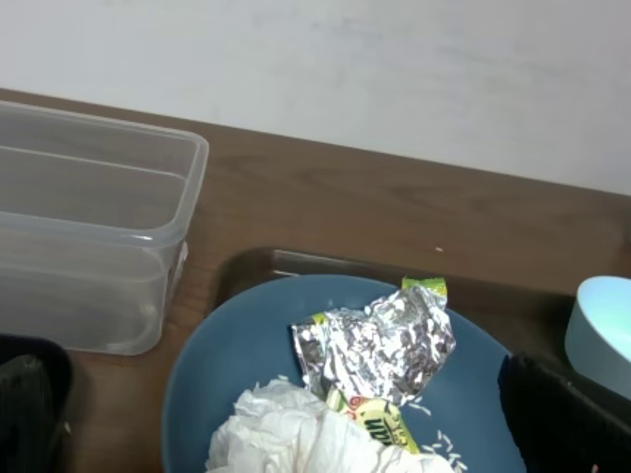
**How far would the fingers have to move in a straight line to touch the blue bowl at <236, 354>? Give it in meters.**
0.185

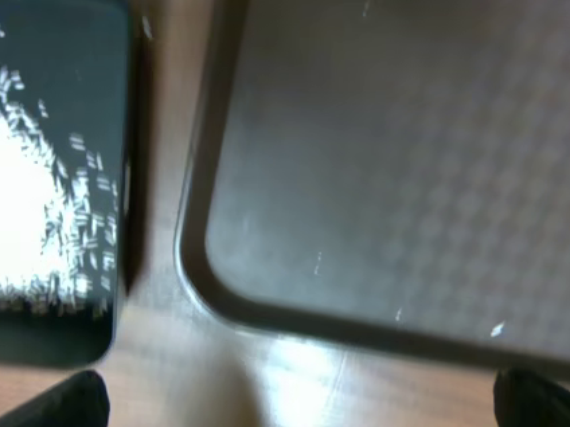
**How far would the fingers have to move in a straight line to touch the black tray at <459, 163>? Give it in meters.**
0.180

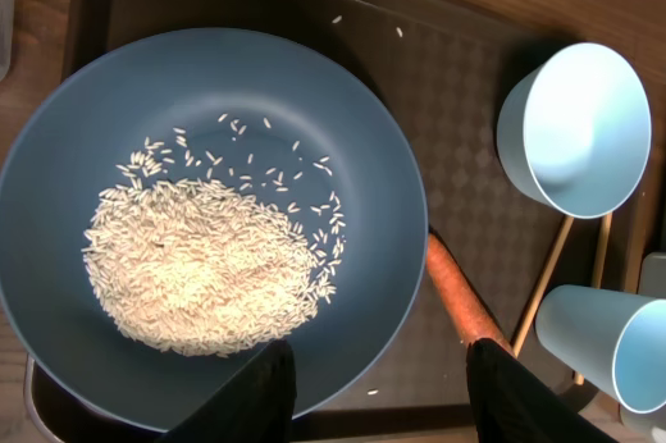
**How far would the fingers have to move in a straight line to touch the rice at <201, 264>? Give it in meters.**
0.171

